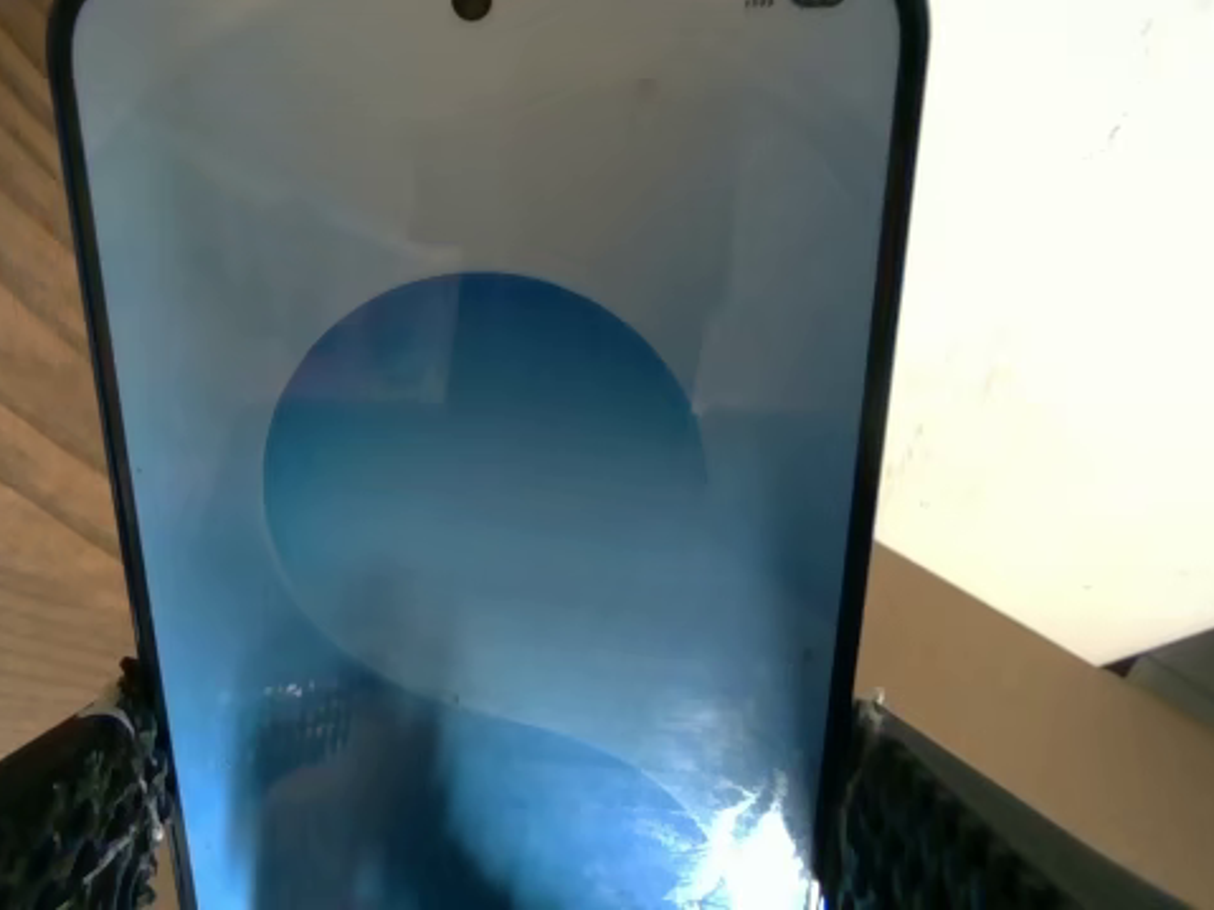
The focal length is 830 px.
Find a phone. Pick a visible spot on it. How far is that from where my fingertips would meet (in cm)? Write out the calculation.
Where the fingertips would meet: at (497, 746), depth: about 9.5 cm
Phone: at (490, 234), depth: about 7.3 cm
Forward = object depth - fingertip depth = 7.3 - 9.5 = -2.2 cm
Right of the fingertips: about 0.0 cm
Down from the fingertips: about -5.3 cm
Straight-line distance = sqrt(forward^2 + right^2 + down^2) = sqrt((-2.2)^2 + 0.0^2 + (-5.3)^2) = 5.7 cm
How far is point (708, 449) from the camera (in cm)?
7.9
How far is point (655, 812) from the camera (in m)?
0.091
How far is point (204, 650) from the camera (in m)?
0.087
